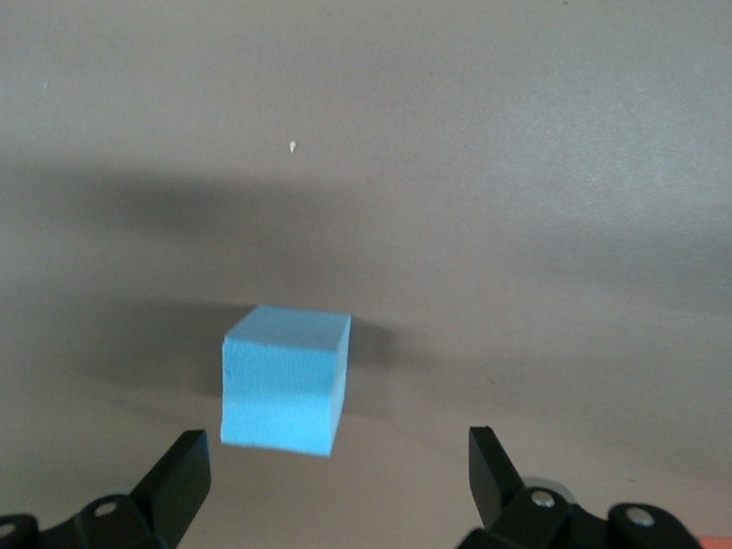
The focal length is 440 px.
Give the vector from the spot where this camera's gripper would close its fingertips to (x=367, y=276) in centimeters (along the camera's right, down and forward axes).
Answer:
(1.0, -6.0, 10.4)

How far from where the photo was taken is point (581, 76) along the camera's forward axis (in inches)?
9.33

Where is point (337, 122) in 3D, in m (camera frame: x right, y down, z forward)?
(-0.017, -0.086, 0.249)

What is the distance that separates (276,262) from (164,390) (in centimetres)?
11.7

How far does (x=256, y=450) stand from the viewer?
0.30 meters

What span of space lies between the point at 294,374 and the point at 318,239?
0.09 metres

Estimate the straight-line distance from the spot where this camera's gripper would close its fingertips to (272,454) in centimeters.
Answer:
15.7

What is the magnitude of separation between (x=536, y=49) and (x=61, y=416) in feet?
1.23

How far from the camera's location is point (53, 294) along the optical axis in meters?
0.28

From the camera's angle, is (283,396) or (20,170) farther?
(20,170)

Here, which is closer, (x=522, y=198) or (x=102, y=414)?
(x=522, y=198)

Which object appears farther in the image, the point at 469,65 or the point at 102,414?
the point at 102,414

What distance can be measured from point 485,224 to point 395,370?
4.15 inches

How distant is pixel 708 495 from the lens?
11.30 inches

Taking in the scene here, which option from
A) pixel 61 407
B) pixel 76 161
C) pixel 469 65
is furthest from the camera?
pixel 61 407

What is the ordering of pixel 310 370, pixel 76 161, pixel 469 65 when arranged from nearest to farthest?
pixel 310 370 → pixel 469 65 → pixel 76 161

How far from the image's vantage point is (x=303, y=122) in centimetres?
25.0

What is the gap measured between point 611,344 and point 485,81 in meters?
0.17

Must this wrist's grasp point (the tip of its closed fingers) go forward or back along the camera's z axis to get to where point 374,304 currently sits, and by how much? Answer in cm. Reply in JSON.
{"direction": "forward", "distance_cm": 10.7}

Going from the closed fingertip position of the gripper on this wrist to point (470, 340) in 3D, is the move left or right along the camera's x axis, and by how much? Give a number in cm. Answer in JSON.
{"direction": "right", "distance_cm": 7.4}

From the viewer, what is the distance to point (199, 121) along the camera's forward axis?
0.25 m

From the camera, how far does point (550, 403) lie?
279 millimetres

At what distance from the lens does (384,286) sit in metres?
0.27

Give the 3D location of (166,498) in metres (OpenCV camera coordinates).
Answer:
(-0.054, 0.060, 0.118)

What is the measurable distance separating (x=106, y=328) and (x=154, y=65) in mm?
164

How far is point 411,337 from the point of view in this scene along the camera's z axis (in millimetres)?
275

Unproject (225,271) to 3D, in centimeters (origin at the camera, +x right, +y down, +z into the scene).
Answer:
(-8.8, -0.3, 27.2)
